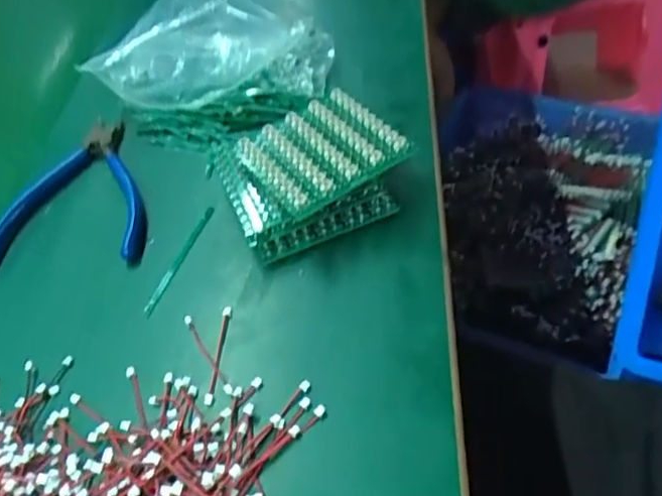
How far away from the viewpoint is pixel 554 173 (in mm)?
926

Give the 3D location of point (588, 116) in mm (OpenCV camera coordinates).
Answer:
(432, -220, 1035)

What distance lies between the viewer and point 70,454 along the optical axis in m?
0.303

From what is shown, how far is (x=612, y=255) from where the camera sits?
877mm

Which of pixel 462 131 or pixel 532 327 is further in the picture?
pixel 462 131

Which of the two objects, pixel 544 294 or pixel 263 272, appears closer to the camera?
pixel 263 272

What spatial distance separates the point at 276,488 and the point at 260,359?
68mm

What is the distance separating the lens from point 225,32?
1.598 ft

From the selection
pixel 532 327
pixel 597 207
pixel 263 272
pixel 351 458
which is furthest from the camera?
pixel 597 207

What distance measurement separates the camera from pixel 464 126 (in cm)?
101.5

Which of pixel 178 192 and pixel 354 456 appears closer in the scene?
pixel 354 456

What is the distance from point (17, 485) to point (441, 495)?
197 mm

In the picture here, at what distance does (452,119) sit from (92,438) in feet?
2.726

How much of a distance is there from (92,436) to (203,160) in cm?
20.0

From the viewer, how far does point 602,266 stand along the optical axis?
0.864 meters

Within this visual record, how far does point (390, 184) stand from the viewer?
0.378 metres

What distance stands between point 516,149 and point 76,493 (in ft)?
2.852

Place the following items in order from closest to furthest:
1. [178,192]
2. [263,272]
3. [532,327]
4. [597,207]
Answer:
[263,272], [178,192], [532,327], [597,207]

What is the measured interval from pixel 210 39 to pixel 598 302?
0.628 metres

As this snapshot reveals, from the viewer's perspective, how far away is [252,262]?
14.51 inches

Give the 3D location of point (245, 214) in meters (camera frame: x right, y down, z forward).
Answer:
(-0.052, -0.020, 0.371)

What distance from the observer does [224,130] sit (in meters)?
0.445

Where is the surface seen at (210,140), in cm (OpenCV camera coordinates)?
(-8.7, -7.8, 44.5)
